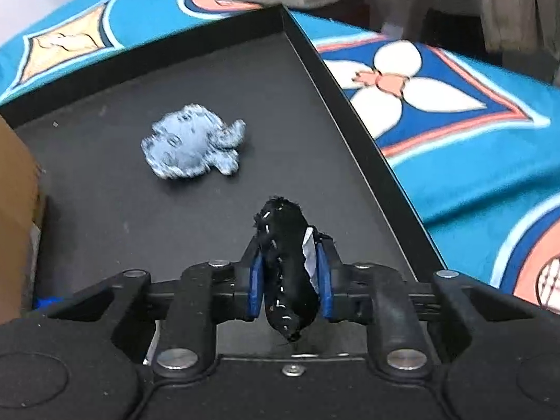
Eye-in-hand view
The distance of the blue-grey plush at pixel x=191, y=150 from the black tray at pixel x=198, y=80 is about 10.0 centimeters.
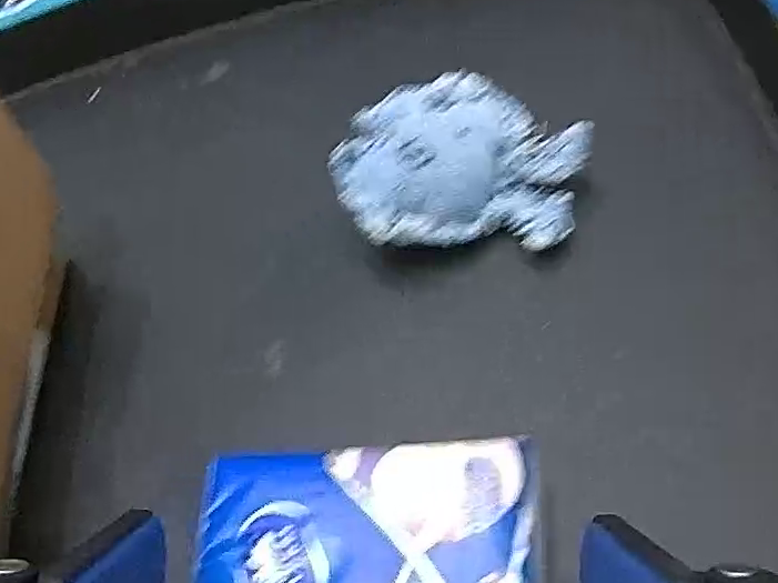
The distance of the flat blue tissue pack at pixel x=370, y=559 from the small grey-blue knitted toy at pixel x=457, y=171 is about 11.3 centimeters.
